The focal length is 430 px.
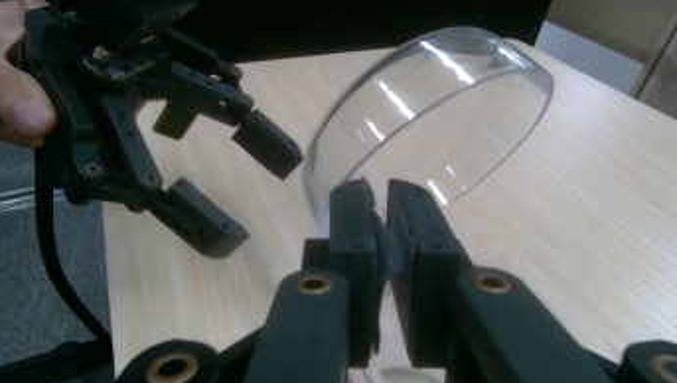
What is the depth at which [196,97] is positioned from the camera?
9.19 inches

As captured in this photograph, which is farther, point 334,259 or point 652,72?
point 652,72

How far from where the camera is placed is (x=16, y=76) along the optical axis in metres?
0.179

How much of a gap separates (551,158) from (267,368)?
41.9 centimetres

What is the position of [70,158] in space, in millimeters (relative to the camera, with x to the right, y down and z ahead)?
(-109, -13, 173)

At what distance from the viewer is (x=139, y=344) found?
0.228 meters

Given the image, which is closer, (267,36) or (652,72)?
(267,36)

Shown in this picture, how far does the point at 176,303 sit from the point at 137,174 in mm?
102

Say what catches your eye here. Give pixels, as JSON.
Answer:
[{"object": "clear hinged lid", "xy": [433, 105]}]

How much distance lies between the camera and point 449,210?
13.25 inches

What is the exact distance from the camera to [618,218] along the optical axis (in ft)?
1.145

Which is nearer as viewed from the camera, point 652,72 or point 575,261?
point 575,261

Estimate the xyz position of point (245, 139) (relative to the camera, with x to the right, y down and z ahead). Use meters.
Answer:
(-0.055, -0.031, 0.255)

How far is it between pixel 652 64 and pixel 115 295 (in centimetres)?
210.8

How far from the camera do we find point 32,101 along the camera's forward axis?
0.176 metres

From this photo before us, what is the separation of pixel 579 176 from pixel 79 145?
390 millimetres

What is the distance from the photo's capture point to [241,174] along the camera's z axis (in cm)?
34.8

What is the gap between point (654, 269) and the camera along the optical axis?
0.306m
